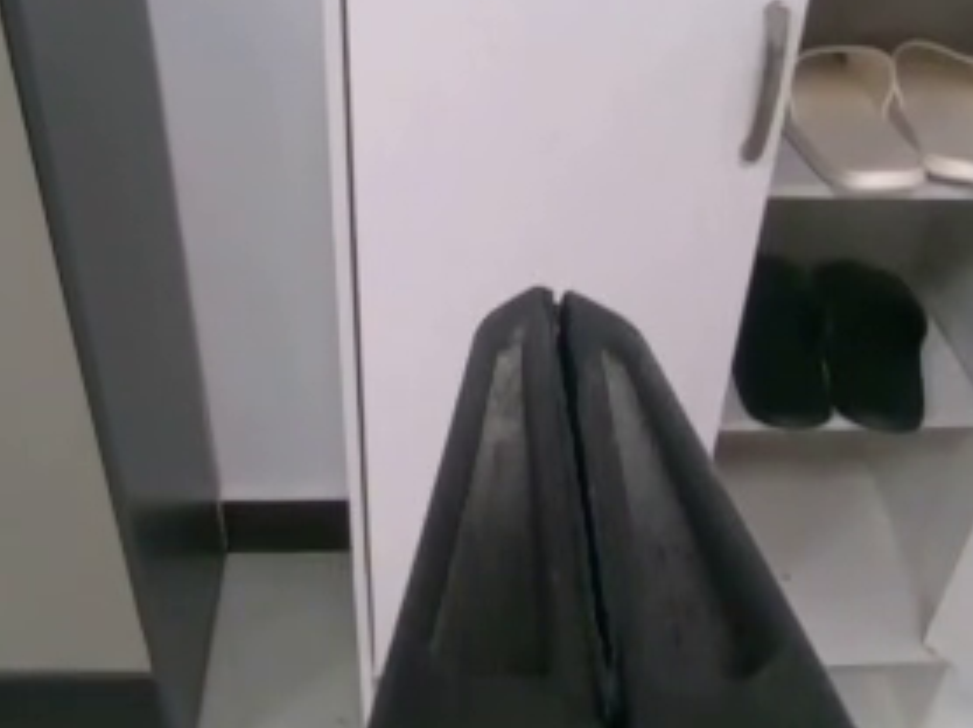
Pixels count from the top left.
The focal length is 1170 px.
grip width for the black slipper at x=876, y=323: 71 millimetres.
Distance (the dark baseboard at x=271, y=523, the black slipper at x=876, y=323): 602 millimetres.
